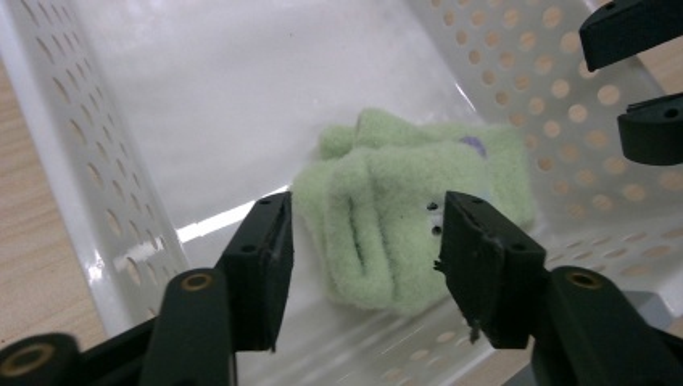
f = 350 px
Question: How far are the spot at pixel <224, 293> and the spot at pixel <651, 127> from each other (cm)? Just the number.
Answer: 13.0

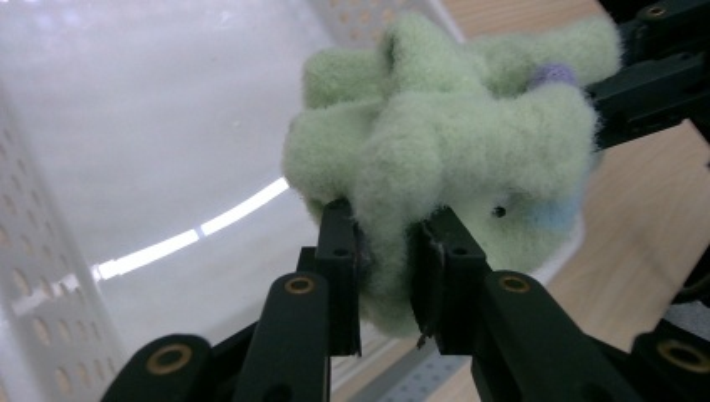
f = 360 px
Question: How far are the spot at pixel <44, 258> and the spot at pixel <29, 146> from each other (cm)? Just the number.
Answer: 7.7

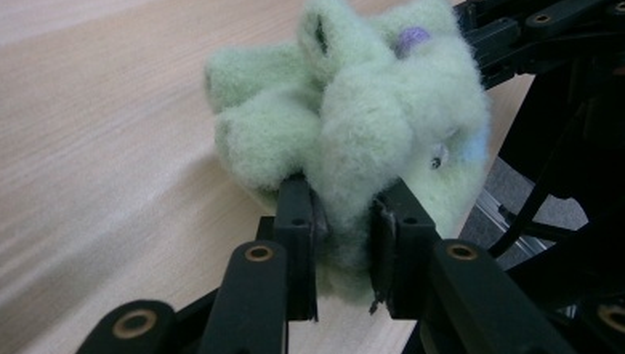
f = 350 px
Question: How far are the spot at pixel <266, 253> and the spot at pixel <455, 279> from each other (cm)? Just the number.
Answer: 3.4

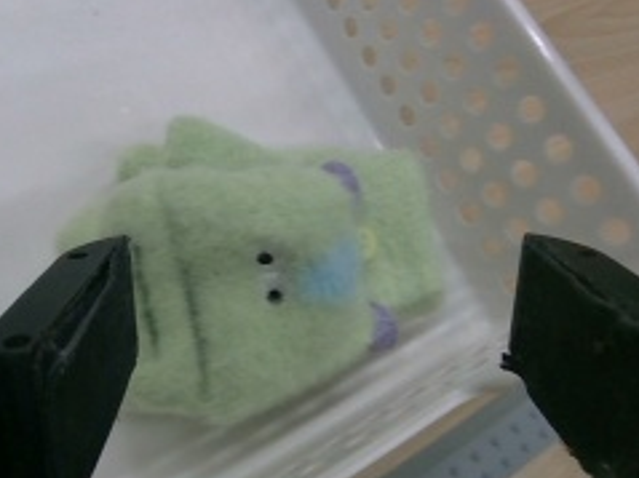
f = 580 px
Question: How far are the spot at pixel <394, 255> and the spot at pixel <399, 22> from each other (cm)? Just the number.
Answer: 9.4

